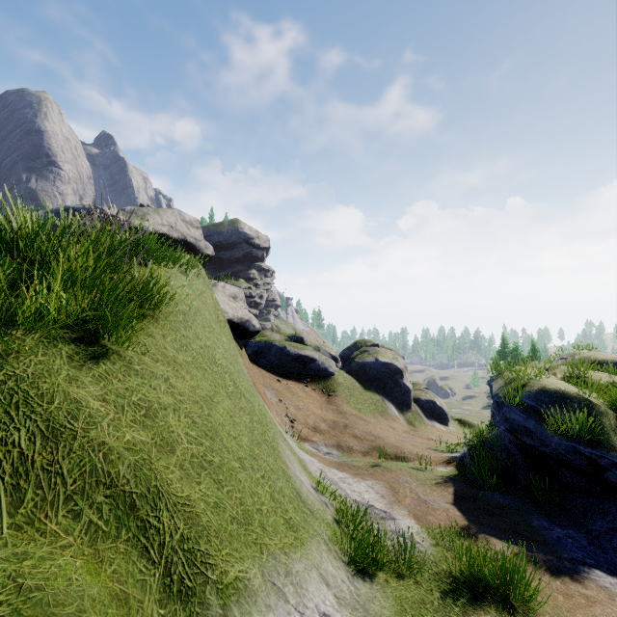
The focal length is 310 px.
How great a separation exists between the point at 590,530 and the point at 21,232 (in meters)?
12.2

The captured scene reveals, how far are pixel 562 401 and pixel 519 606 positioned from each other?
5.45 metres

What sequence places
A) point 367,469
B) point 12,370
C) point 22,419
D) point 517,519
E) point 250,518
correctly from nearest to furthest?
point 22,419
point 12,370
point 250,518
point 517,519
point 367,469

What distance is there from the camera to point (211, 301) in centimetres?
1064

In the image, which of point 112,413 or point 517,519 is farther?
point 517,519

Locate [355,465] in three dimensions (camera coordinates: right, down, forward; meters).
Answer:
(1.63, 5.46, 10.74)

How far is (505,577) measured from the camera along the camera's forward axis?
5172 millimetres

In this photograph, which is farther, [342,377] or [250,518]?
[342,377]

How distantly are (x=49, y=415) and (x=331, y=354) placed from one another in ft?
77.1

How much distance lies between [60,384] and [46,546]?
1.25 m

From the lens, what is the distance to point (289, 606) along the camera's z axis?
3.14 meters

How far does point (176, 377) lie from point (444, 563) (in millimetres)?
6001

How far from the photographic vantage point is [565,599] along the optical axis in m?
5.03

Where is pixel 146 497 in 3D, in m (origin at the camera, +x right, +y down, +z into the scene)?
(-1.39, 1.62, 2.64)

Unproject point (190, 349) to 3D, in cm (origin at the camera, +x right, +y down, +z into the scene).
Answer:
(-205, 71, 536)

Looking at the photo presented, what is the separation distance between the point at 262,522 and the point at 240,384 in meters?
3.43

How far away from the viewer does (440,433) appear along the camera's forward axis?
965 inches

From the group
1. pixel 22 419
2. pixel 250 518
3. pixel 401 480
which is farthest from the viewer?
pixel 401 480

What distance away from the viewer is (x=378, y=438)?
1612cm

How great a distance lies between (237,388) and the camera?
20.8 ft

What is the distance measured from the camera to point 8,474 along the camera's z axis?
221 cm

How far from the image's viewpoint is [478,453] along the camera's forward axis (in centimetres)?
1066

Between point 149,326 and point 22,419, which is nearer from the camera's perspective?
point 22,419
